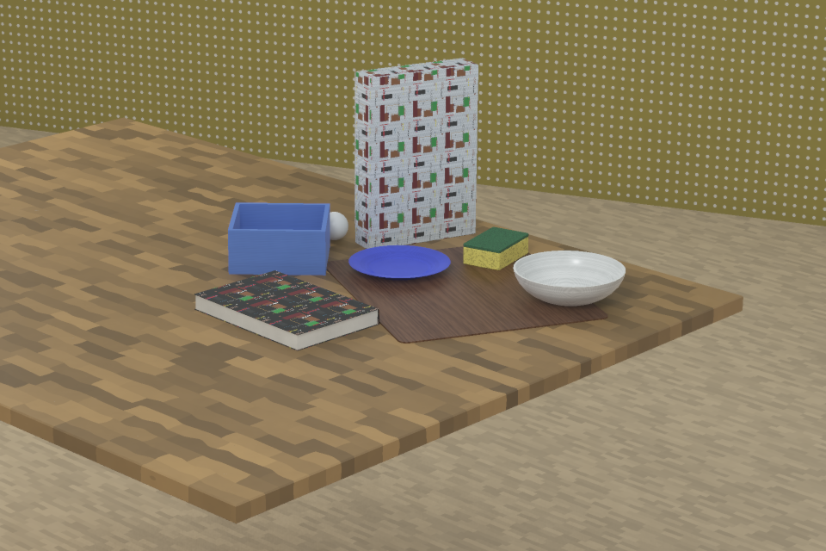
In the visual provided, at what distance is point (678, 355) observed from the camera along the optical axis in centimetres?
584.1

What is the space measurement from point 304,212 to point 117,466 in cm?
92.1

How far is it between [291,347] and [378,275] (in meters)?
0.313

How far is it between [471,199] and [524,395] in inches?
28.16

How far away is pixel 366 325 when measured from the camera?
3.666 m

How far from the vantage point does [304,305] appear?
3.688 metres

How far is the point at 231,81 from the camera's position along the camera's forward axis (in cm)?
741.2

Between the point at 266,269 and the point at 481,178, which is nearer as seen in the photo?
the point at 266,269

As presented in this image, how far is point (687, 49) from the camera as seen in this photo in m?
6.826

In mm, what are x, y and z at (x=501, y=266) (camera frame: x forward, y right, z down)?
(3925, 148, -15)

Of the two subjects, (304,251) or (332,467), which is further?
(304,251)

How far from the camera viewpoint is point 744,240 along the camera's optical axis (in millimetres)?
6706

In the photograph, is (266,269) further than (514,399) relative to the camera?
Yes

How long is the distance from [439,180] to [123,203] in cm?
61.4

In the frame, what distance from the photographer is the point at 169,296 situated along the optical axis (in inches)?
149.56

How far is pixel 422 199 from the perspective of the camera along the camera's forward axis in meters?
4.044

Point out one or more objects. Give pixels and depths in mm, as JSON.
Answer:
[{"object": "ball", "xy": [337, 225], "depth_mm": 4050}, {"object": "book", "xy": [286, 310], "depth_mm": 3665}]

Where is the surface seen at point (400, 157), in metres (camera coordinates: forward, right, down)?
(3.997, -0.021, -0.202)
